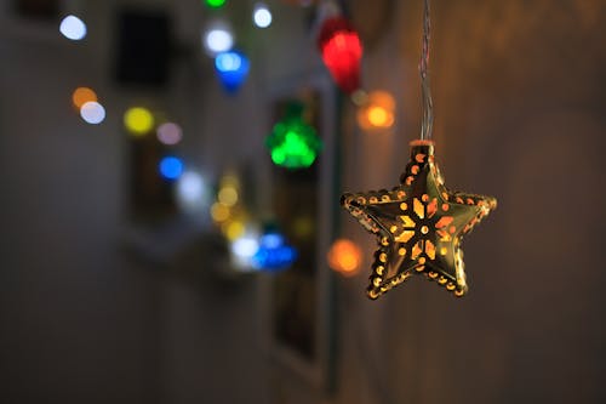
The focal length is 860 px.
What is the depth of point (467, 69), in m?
0.52
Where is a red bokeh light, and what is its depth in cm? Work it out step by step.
Location: (341, 52)
Endpoints: (332, 17), (350, 92)
Size in the image = √((350 − 332)² + (92 − 17)²) = 77 px
Actual size ≈ 4.7 cm
Depth = focal length × actual size / size in the image = 860 × 4.7 / 77 = 52.5 cm
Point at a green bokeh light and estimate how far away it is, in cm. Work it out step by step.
Location: (293, 143)
Endpoints: (285, 118), (303, 168)
Size in the image = √((303 − 285)² + (168 − 118)²) = 53 px
Actual size ≈ 3.6 cm
Depth = focal length × actual size / size in the image = 860 × 3.6 / 53 = 58.4 cm
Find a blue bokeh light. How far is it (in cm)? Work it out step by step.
Location: (273, 254)
Endpoints: (251, 260), (295, 249)
Size in the image = √((295 − 251)² + (260 − 249)²) = 45 px
Actual size ≈ 3.5 cm
Depth = focal length × actual size / size in the image = 860 × 3.5 / 45 = 66.9 cm
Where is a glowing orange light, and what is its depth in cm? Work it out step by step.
Location: (377, 112)
Endpoints: (364, 129), (389, 95)
Size in the image = √((389 − 364)² + (129 − 95)²) = 42 px
Actual size ≈ 3.0 cm
Depth = focal length × actual size / size in the image = 860 × 3.0 / 42 = 61.4 cm
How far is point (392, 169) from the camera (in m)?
0.59
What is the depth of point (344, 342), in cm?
65.9
